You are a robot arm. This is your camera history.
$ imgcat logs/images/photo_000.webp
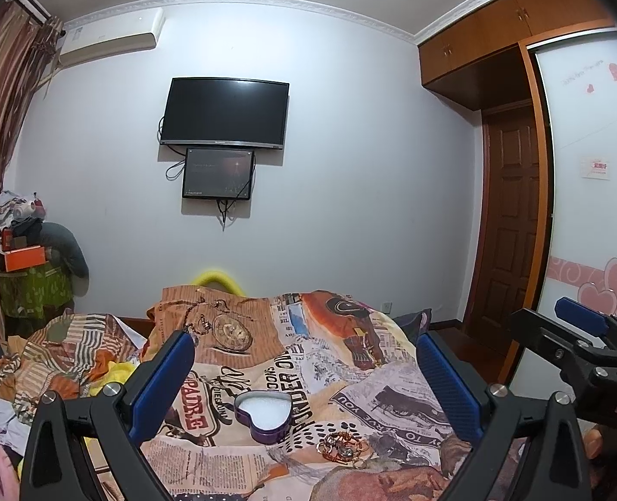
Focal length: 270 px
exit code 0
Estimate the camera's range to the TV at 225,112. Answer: 1.32m.
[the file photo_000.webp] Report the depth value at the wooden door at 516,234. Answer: 1.56m.
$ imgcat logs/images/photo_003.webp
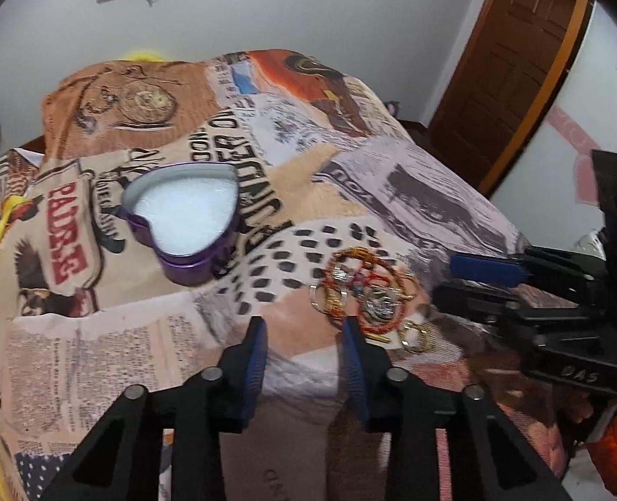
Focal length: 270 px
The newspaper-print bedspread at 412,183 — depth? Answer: 0.29m.
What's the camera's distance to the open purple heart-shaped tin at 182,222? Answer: 0.18m.
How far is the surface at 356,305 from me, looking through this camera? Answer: 0.15m.
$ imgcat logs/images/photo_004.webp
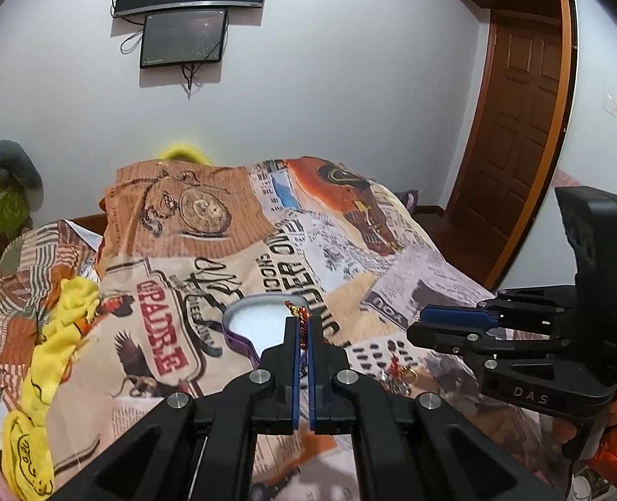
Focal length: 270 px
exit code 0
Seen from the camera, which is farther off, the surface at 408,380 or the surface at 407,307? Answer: The surface at 407,307.
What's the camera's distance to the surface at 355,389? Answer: 0.07m.
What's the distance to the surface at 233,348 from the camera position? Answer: 0.27m.
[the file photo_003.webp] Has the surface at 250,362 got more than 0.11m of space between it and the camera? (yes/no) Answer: No.
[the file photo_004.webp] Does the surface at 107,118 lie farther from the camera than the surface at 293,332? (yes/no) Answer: Yes.
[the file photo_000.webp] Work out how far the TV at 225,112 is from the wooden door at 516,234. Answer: 2.17m.
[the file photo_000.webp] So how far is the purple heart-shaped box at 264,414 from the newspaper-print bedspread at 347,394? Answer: 0.15m.
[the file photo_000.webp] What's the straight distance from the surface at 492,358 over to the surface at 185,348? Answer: 2.22m.
